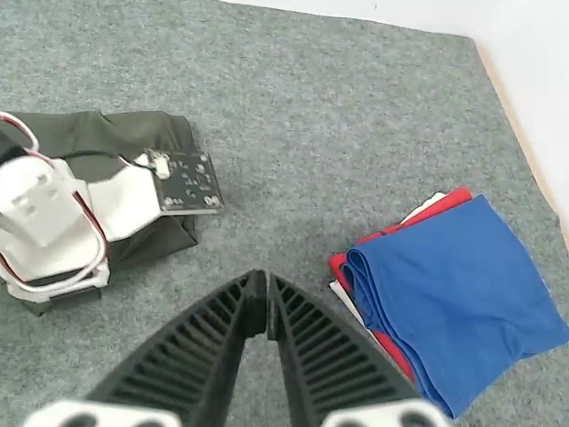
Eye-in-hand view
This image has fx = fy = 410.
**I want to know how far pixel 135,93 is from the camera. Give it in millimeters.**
412

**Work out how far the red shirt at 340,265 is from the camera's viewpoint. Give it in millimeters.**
362

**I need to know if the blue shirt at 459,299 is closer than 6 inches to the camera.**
No

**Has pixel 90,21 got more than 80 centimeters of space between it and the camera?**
No

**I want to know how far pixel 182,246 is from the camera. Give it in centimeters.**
35.6

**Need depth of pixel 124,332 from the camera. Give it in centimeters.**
31.6

